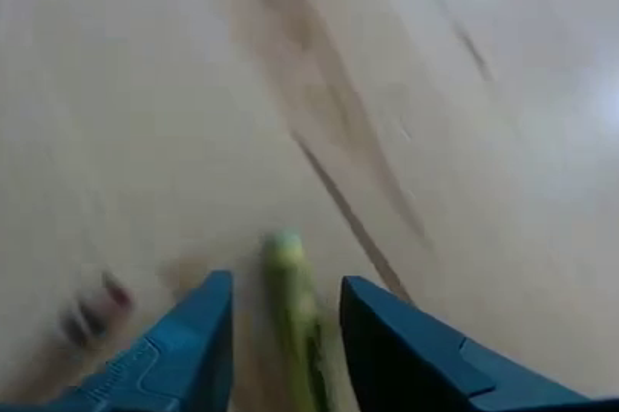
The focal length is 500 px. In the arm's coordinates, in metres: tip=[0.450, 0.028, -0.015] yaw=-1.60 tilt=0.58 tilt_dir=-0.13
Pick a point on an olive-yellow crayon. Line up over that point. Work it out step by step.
Olive-yellow crayon: pixel (298, 326)
Spot straight below the gripper: (300, 304)
Gap right in the picture ≈ -0.002 m
Gap up in the picture ≈ -0.005 m
Picture right, in the arm's axes = (cos(yaw), sin(yaw)) = (cos(-1.60), sin(-1.60)) = (-0.029, -1.000)
Picture up, in the arm's axes = (-sin(yaw), cos(yaw)) = (1.000, -0.029)
Move = gap right * picture right + gap up * picture up = -0.002 * (-0.029, -1.000) + (-0.005) * (1.000, -0.029) = (-0.005, 0.002) m
New position = tip + move = (0.450, 0.028) + (-0.005, 0.002) = (0.445, 0.030) m
Length of the move = sqrt((-0.005)^2 + 0.002^2) = 0.005 m
Lined up already (within 0.02 m)? 0.005 < 0.02, so yes
